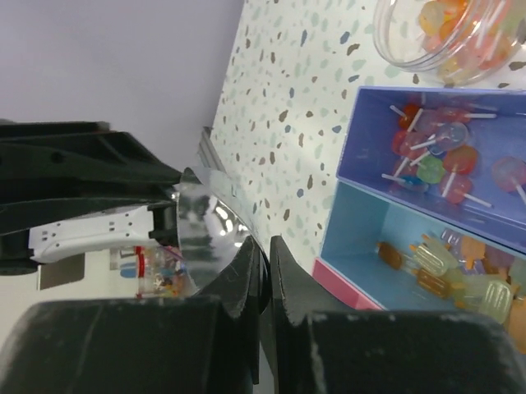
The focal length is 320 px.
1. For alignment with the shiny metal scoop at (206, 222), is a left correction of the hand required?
Yes.
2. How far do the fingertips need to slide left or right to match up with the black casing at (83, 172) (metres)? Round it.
Left 0.13 metres.
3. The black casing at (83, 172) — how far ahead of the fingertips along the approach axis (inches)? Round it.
3 inches.
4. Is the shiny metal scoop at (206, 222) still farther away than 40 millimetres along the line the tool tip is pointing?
No.
